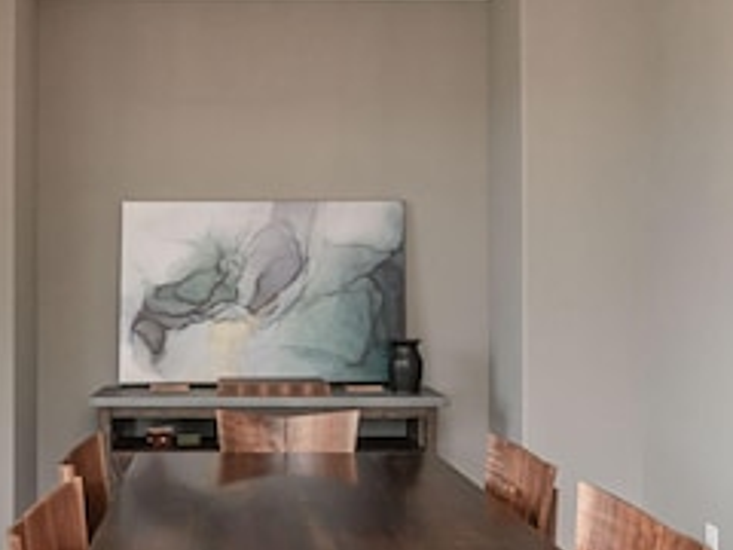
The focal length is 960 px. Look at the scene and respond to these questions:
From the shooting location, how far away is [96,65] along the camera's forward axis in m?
4.47

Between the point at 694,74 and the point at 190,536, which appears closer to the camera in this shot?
the point at 190,536

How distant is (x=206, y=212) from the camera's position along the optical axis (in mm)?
4438

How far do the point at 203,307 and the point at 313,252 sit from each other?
57cm

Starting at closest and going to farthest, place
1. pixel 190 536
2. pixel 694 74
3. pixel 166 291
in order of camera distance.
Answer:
pixel 190 536, pixel 694 74, pixel 166 291

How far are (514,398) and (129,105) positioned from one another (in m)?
2.20

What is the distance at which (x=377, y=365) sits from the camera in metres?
4.45

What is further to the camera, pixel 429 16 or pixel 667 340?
pixel 429 16

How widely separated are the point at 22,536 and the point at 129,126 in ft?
10.6

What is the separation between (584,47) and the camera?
13.7 feet

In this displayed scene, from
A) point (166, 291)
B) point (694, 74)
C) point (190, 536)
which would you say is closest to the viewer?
point (190, 536)

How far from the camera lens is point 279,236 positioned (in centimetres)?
446

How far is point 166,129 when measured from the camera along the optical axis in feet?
14.7

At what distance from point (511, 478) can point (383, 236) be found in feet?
7.25

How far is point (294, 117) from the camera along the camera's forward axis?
15.0 feet

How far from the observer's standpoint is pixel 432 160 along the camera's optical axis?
463cm

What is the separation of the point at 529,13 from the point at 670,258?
1169mm

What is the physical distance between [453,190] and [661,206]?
1.00 m

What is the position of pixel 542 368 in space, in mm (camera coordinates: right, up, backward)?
(718, -396, -4072)

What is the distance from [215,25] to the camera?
456 centimetres

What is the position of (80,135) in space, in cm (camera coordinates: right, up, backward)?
(-134, 64, -444)

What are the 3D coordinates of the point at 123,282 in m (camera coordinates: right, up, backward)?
(-1.13, -0.04, -4.36)
